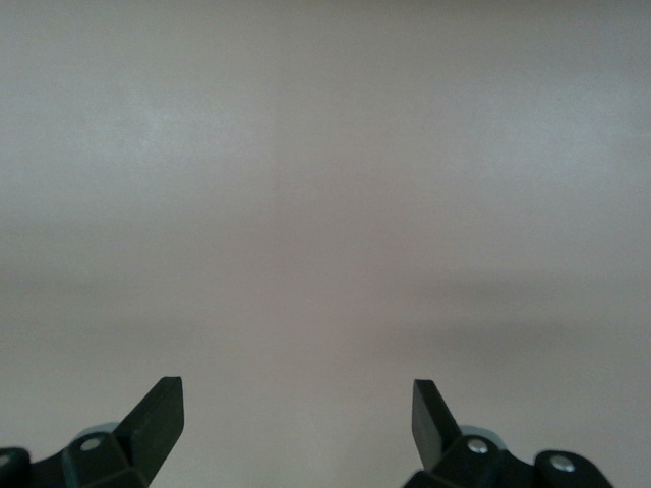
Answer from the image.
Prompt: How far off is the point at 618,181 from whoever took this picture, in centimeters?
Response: 54.2 cm

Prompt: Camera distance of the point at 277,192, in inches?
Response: 21.5 in

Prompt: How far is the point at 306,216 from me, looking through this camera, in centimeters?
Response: 55.1 cm

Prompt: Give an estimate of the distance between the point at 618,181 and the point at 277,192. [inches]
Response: 18.7 in

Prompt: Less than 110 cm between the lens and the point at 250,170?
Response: yes

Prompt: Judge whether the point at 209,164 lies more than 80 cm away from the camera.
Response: no

